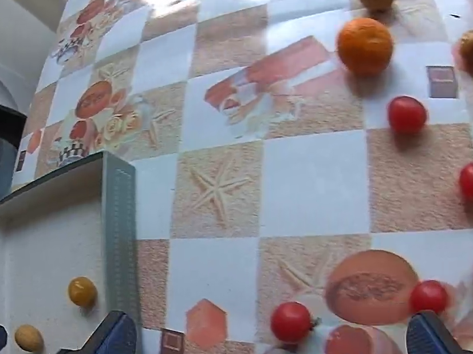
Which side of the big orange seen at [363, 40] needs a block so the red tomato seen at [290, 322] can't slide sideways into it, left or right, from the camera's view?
left

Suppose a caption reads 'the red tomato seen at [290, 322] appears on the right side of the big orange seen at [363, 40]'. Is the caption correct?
no

